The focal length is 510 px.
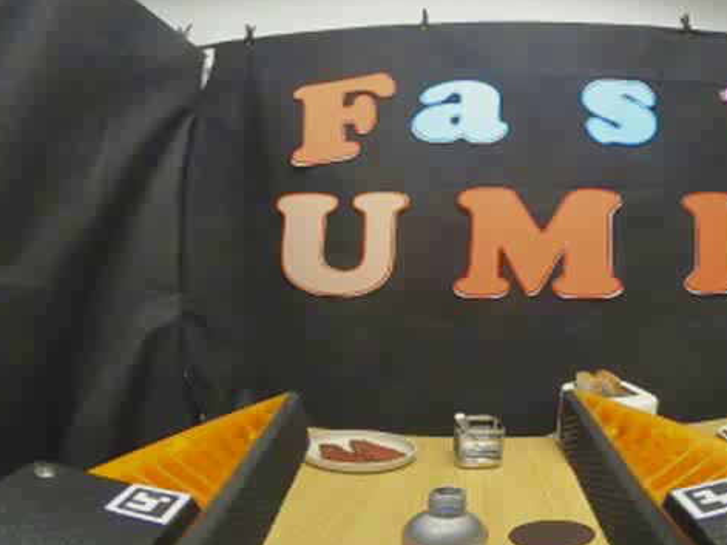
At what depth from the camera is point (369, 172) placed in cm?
107.8

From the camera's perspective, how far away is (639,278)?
0.94 metres

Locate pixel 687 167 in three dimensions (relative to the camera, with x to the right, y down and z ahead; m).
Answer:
(0.701, -0.248, 0.913)

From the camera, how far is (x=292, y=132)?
1121 mm

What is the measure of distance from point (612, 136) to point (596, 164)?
0.08 metres

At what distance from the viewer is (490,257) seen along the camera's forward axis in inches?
39.92

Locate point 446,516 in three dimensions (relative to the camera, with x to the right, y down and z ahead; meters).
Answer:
(0.064, 0.239, 0.379)

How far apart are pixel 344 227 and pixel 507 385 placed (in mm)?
516

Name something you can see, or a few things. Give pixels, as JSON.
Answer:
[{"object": "white plate", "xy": [361, 453]}, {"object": "coaster", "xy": [551, 536]}, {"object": "white container", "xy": [618, 392]}, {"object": "cup", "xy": [479, 440]}]

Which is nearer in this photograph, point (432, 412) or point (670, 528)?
point (670, 528)

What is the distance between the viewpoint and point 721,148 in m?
0.89

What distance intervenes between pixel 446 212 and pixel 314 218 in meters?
0.29

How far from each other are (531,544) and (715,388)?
674mm

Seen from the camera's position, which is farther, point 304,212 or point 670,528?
point 304,212

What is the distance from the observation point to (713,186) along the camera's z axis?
896mm

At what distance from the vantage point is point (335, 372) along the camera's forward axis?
1093 millimetres

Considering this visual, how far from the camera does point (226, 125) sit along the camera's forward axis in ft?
3.68
